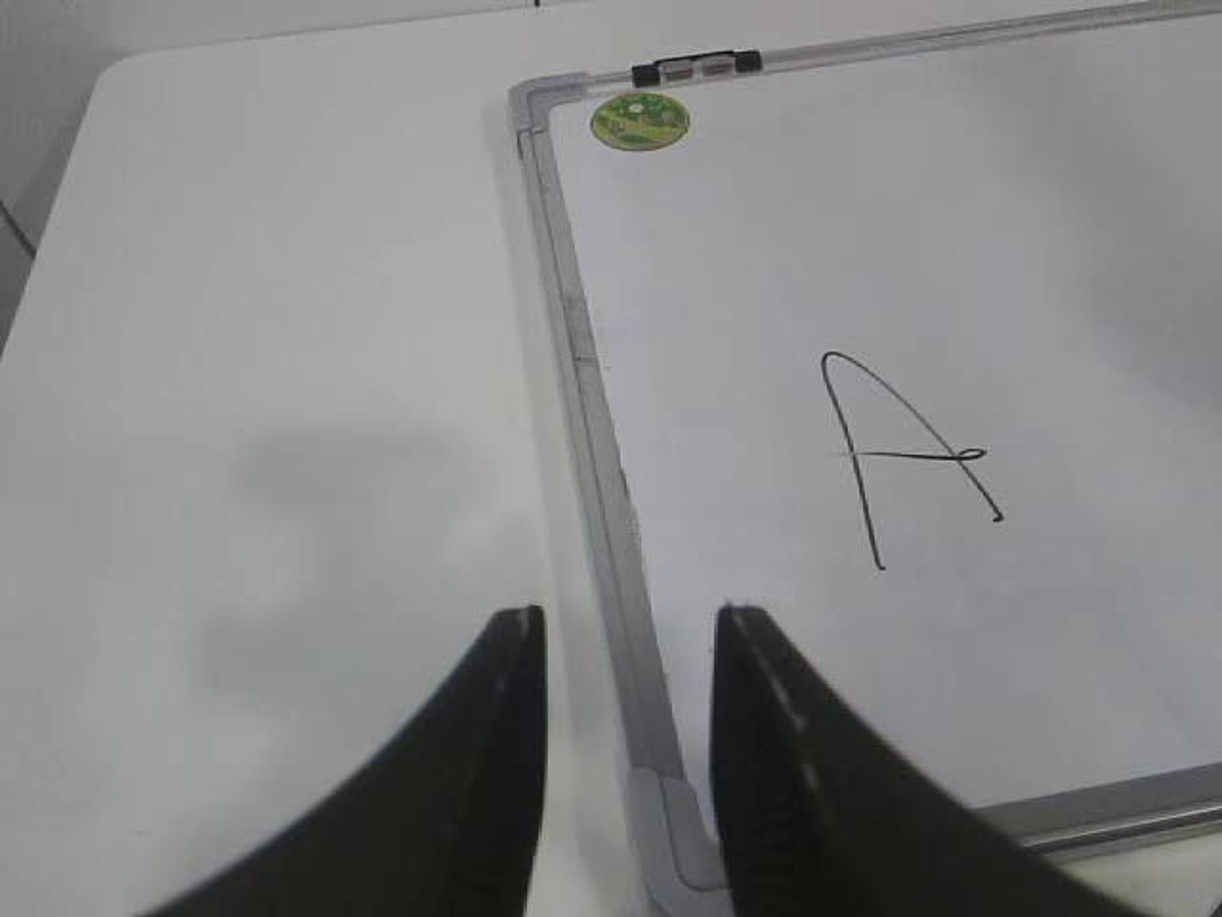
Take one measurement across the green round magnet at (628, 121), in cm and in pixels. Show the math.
Physical size ≈ 5.5 cm
Endpoints: (592, 121), (688, 121)
Apparent size = 688 - 592 = 96 px
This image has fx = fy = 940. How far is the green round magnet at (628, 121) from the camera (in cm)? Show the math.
Depth = focal length * physical size / apparent size = 940 * 5.5 / 96 = 53.9 cm
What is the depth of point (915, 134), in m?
0.525
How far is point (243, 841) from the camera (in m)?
0.304
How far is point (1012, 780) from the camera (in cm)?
30.6
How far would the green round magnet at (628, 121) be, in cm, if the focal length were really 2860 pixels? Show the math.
Depth = focal length * physical size / apparent size = 2860 * 5.5 / 96 = 163.9 cm
